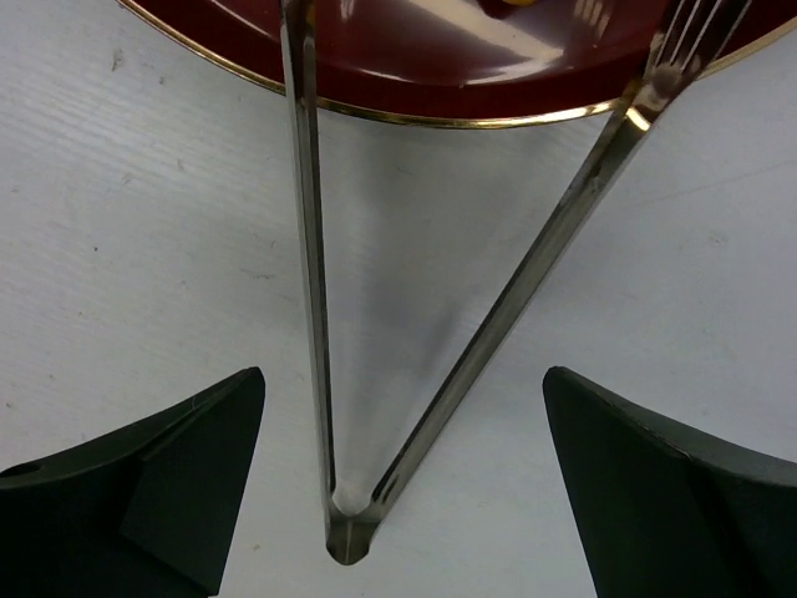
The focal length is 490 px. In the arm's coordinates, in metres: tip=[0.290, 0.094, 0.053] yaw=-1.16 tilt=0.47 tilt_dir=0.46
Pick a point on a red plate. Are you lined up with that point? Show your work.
Red plate: at (436, 62)
Going straight down, the gripper lands at: (407, 310)
Error right in the picture ≈ 0.009 m
Error up in the picture ≈ 0.086 m
Picture right, in the arm's axes = (cos(yaw), sin(yaw)) = (cos(-1.16), sin(-1.16)) = (0.399, -0.917)
Picture up, in the arm's axes = (-sin(yaw), cos(yaw)) = (0.917, 0.399)
Move = error right * picture right + error up * picture up = 0.009 * (0.399, -0.917) + 0.086 * (0.917, 0.399) = (0.082, 0.026) m
Goal = tip + move = (0.290, 0.094) + (0.082, 0.026) = (0.372, 0.120) m
Distance to move = sqrt(0.082^2 + 0.026^2) = 0.086 m
Lined up (within 0.02 m)? 0.086 >= 0.02, so no
